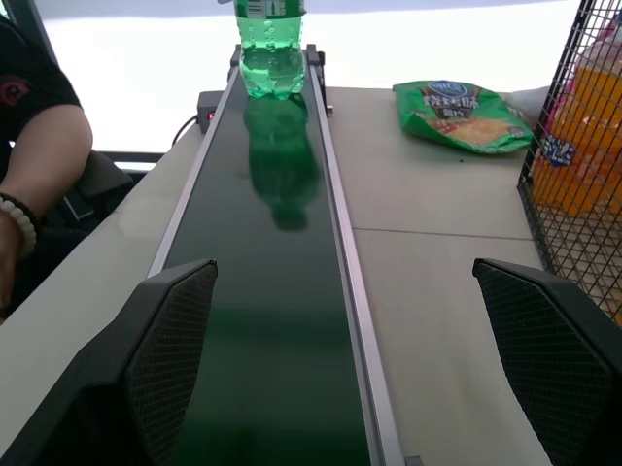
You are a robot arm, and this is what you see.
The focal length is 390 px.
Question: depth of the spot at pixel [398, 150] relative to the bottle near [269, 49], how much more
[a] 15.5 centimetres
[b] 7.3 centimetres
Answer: [b] 7.3 centimetres

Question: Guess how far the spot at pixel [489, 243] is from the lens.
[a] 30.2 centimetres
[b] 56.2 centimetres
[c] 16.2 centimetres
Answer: [a] 30.2 centimetres

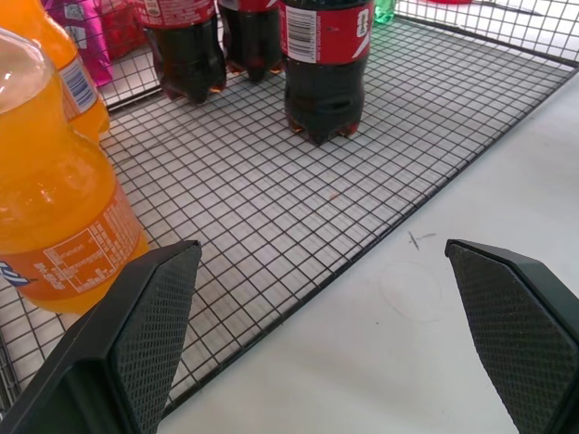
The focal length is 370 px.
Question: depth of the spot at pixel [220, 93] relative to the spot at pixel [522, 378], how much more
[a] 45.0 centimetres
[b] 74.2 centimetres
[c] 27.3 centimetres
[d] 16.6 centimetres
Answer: [c] 27.3 centimetres

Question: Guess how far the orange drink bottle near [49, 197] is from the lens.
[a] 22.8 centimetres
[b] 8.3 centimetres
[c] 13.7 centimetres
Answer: [c] 13.7 centimetres

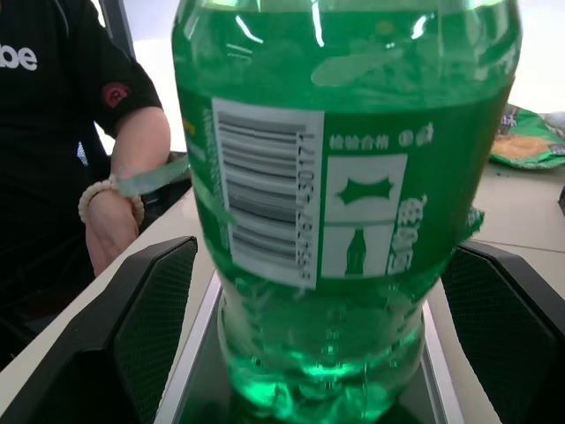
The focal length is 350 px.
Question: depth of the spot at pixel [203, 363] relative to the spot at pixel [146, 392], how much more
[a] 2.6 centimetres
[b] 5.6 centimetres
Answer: [b] 5.6 centimetres

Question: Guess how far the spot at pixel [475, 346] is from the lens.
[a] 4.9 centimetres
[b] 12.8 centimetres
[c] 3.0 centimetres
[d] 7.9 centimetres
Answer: [d] 7.9 centimetres

